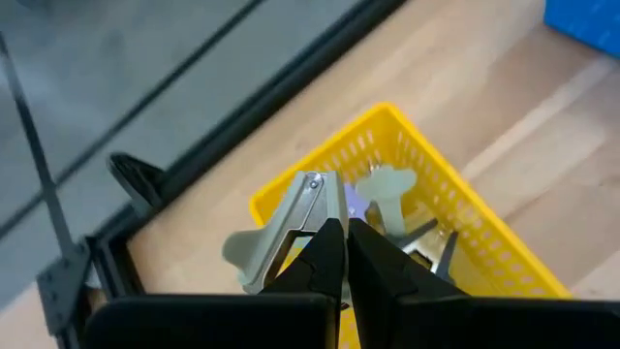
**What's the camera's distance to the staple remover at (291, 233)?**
About 4.7 inches

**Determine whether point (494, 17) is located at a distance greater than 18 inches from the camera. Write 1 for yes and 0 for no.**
0

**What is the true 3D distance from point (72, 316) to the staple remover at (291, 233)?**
About 10.9 inches

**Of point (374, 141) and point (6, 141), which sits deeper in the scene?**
Point (6, 141)

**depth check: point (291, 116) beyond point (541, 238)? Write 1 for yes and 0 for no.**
1

